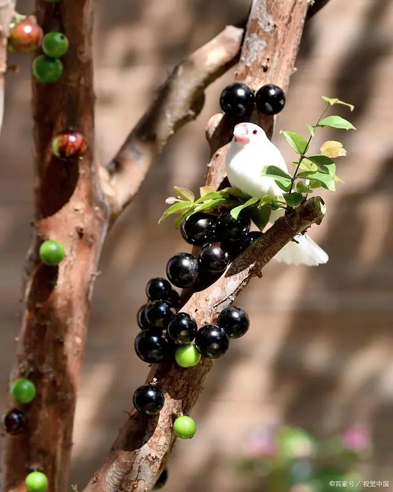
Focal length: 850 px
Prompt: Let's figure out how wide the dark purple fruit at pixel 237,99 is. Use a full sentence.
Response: The dark purple fruit at pixel 237,99 has a width of 1.1 in.

